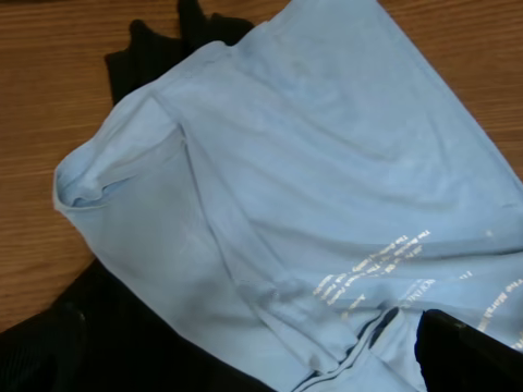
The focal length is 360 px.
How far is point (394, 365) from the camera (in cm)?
32.8
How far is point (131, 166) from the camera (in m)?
0.329
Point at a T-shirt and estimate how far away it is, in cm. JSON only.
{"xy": [291, 192], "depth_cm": 33.9}
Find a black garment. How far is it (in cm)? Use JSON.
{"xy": [156, 52], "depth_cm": 33.9}
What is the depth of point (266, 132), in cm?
34.2
